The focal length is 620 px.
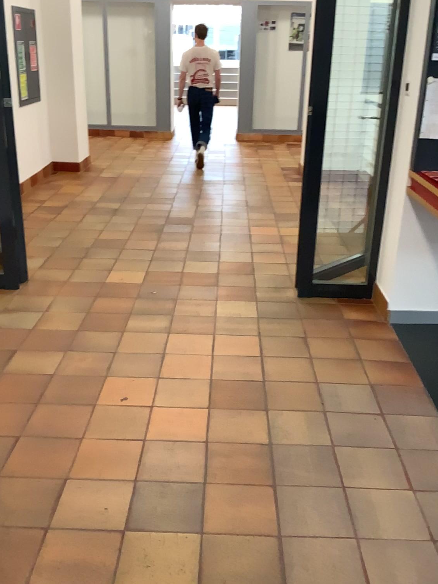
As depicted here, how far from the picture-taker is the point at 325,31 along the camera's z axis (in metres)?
3.46

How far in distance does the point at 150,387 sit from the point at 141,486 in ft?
2.28

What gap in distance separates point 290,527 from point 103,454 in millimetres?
774

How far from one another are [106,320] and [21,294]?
696mm

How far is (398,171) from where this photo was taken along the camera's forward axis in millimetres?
3351

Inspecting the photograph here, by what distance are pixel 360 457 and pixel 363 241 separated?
8.20ft

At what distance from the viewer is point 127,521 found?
2097 millimetres

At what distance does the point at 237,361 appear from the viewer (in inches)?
125

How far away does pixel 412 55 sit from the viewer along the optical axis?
3.16 m

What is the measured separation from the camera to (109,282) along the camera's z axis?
4.13 meters

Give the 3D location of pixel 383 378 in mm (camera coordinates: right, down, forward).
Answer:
(798, 420, 3043)

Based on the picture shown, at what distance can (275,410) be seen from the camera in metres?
2.75

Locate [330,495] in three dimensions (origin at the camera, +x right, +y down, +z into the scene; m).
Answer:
(0.40, 0.72, 2.25)

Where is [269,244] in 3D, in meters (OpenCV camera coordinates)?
(0.41, -0.38, 4.96)

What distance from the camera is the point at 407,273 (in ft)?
11.7

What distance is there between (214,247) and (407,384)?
2233 mm

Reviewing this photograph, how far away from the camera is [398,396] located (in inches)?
114
